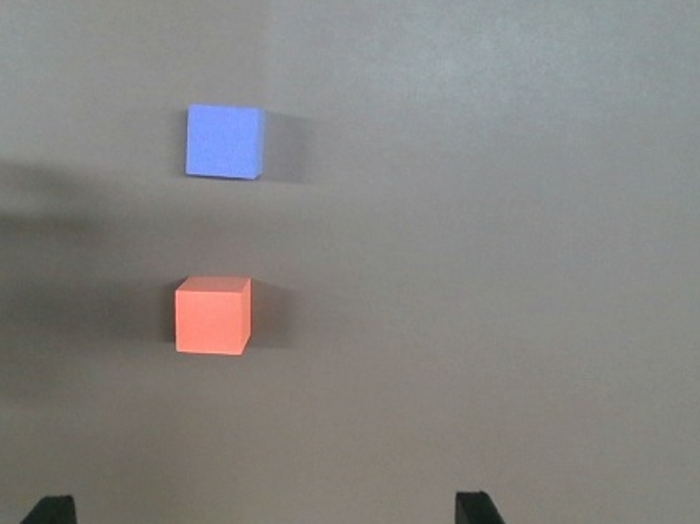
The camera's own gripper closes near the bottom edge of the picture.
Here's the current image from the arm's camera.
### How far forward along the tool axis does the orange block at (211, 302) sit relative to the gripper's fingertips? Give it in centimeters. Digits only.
42.8

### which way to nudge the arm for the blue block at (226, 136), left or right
left

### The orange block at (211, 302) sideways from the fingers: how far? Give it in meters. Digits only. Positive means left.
+0.075

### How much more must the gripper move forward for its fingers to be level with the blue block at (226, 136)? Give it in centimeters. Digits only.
41.2

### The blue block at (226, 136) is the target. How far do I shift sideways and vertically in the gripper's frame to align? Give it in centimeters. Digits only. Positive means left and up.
+5.7, +13.0

